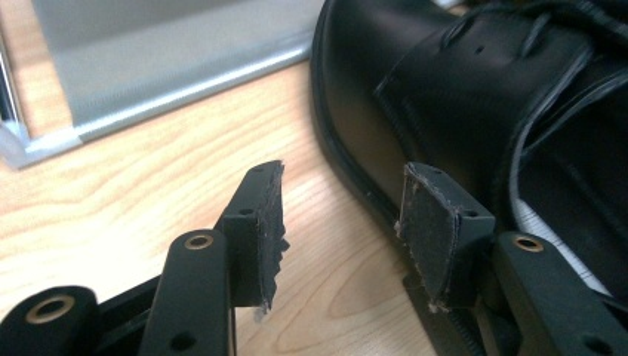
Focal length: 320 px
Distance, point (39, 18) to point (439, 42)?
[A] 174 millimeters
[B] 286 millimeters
[B] 286 millimeters
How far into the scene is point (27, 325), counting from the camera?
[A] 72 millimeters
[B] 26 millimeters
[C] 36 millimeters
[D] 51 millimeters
[D] 51 millimeters
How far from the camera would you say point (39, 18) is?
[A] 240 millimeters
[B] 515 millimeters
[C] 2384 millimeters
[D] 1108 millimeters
[A] 240 millimeters
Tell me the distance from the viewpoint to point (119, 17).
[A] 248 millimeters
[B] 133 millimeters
[A] 248 millimeters
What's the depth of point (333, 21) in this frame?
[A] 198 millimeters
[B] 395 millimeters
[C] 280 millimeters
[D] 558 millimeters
[A] 198 millimeters
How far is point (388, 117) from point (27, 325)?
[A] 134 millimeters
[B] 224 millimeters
[A] 134 millimeters
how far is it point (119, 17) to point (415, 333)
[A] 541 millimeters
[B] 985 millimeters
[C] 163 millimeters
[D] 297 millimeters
[D] 297 millimeters
